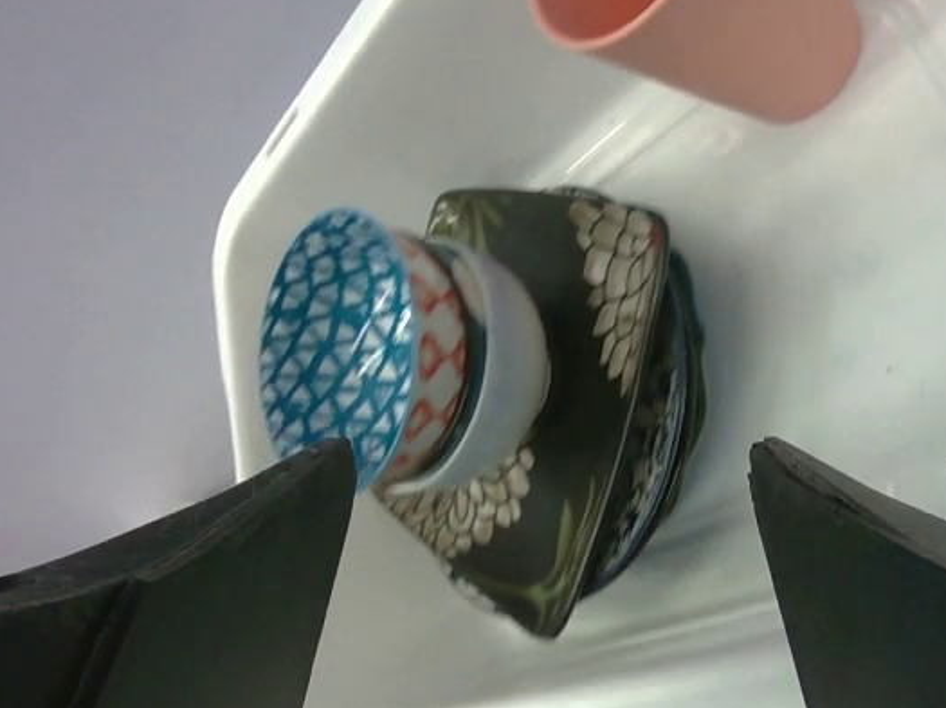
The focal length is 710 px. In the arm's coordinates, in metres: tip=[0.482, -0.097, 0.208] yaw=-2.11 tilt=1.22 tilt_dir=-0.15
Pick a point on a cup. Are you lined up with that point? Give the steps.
Cup: at (727, 11)
Where the gripper would land if lowered straight down: (898, 471)
Error right in the picture ≈ -0.004 m
Error up in the picture ≈ 0.151 m
Picture right, in the arm's axes = (cos(yaw), sin(yaw)) = (cos(-2.11), sin(-2.11)) = (-0.513, -0.858)
Picture up, in the arm's axes = (-sin(yaw), cos(yaw)) = (0.858, -0.513)
Move = error right × picture right + error up × picture up = -0.004 × (-0.513, -0.858) + 0.151 × (0.858, -0.513) = (0.132, -0.074) m
Target = tip + move = (0.482, -0.097) + (0.132, -0.074) = (0.614, -0.171) m
Length of the move = √(0.132² + (-0.074)²) = 0.151 m
Lined up (within 0.02 m)? 0.151 ≥ 0.02, so no
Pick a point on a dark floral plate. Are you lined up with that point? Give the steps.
Dark floral plate: at (586, 254)
Where the gripper would land if lowered straight down: (898, 471)
Error right in the picture ≈ -0.113 m
Error up in the picture ≈ 0.103 m
Picture right, in the arm's axes = (cos(yaw), sin(yaw)) = (cos(-2.11), sin(-2.11)) = (-0.513, -0.858)
Picture up, in the arm's axes = (-sin(yaw), cos(yaw)) = (0.858, -0.513)
Move = error right × picture right + error up × picture up = -0.113 × (-0.513, -0.858) + 0.103 × (0.858, -0.513) = (0.146, 0.044) m
Target = tip + move = (0.482, -0.097) + (0.146, 0.044) = (0.628, -0.053) m
Length of the move = √(0.146² + 0.044²) = 0.152 m
Lined up (within 0.02 m)? 0.152 ≥ 0.02, so no
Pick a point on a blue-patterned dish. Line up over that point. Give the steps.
Blue-patterned dish: at (343, 328)
Where the gripper would land if lowered straight down: (898, 471)
Error right in the picture ≈ -0.160 m
Error up in the picture ≈ 0.059 m
Picture right, in the arm's axes = (cos(yaw), sin(yaw)) = (cos(-2.11), sin(-2.11)) = (-0.513, -0.858)
Picture up, in the arm's axes = (-sin(yaw), cos(yaw)) = (0.858, -0.513)
Move = error right × picture right + error up × picture up = -0.160 × (-0.513, -0.858) + 0.059 × (0.858, -0.513) = (0.133, 0.107) m
Target = tip + move = (0.482, -0.097) + (0.133, 0.107) = (0.615, 0.010) m
Length of the move = √(0.133² + 0.107²) = 0.171 m
Lined up before moving (within 0.02 m)? 0.171 ≥ 0.02, so no
